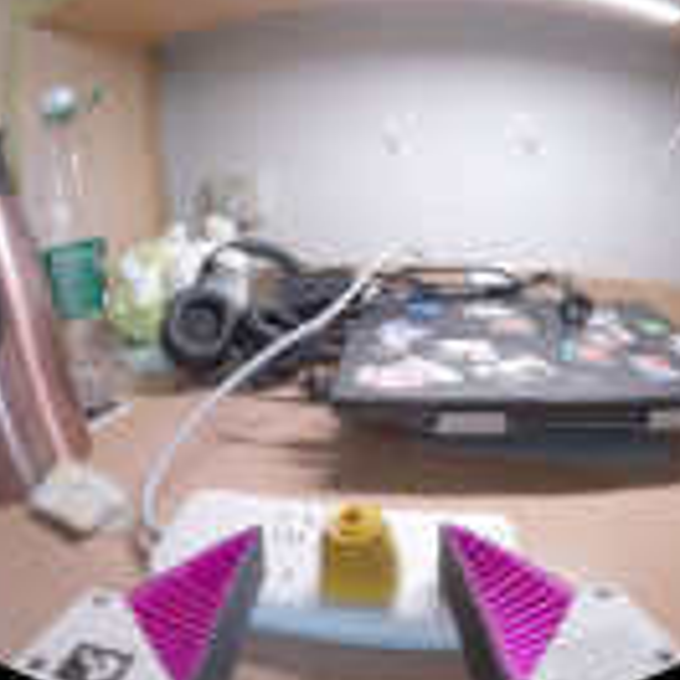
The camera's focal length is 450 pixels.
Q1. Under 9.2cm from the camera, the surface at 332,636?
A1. No.

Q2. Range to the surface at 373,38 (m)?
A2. About 0.60m.

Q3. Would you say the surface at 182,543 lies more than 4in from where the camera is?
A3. Yes.

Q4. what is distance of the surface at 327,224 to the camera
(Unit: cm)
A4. About 73cm.

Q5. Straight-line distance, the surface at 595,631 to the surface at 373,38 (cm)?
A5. About 77cm.

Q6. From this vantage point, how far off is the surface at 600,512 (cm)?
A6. About 24cm.

